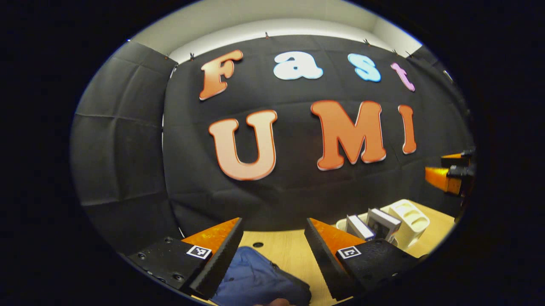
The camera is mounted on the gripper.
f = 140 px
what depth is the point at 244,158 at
Roughly 60.0 cm.
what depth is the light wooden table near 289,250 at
Roughly 50.8 cm.
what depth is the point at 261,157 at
Roughly 58.6 cm.
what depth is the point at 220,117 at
Roughly 58.1 cm.
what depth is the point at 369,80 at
Roughly 47.5 cm.
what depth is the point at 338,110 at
Roughly 51.5 cm.
